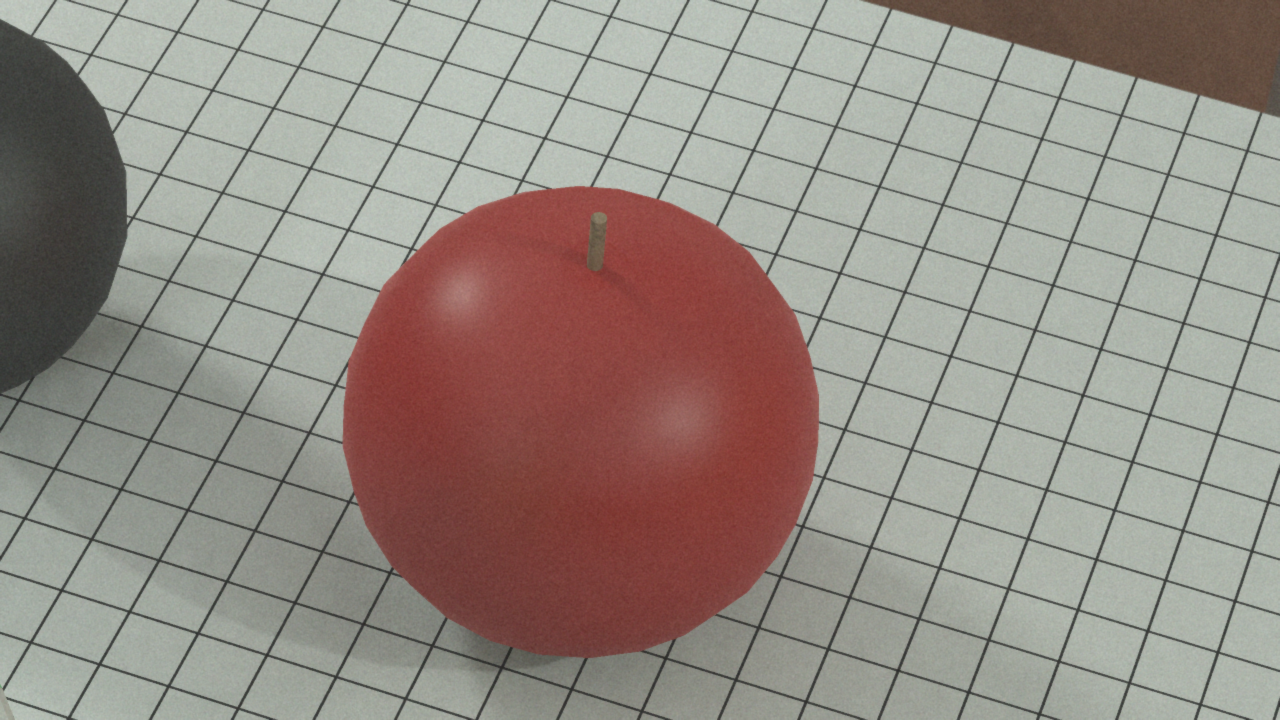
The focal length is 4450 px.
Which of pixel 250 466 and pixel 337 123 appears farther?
pixel 337 123

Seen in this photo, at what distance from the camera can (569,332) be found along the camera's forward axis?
67.6 centimetres

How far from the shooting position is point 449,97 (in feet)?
2.661

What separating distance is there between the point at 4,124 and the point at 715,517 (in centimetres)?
13.1

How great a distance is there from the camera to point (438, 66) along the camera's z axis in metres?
0.817

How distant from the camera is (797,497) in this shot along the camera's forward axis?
698mm

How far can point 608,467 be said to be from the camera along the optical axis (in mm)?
672

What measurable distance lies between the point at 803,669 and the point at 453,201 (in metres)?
0.121

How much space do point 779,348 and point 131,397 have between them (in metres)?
0.125

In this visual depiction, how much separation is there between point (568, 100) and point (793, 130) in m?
0.041

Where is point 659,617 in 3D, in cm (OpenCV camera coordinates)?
(0.3, 4.0, 69.0)

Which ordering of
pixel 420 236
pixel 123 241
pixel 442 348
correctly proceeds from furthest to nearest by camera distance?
pixel 420 236 > pixel 123 241 > pixel 442 348

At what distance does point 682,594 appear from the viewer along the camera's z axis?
2.257 ft

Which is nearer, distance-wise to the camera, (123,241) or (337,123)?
(123,241)

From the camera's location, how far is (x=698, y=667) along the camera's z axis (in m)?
0.721

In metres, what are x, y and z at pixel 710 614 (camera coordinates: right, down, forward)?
(0.011, 0.040, 0.699)

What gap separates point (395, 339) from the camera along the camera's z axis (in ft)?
2.258

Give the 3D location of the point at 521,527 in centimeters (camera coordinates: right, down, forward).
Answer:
(-1.8, 2.5, 67.6)

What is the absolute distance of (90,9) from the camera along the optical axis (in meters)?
0.821

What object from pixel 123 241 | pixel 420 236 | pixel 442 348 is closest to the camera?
pixel 442 348

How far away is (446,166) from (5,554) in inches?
4.69

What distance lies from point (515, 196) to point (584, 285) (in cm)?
3.1

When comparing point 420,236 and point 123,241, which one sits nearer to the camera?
point 123,241
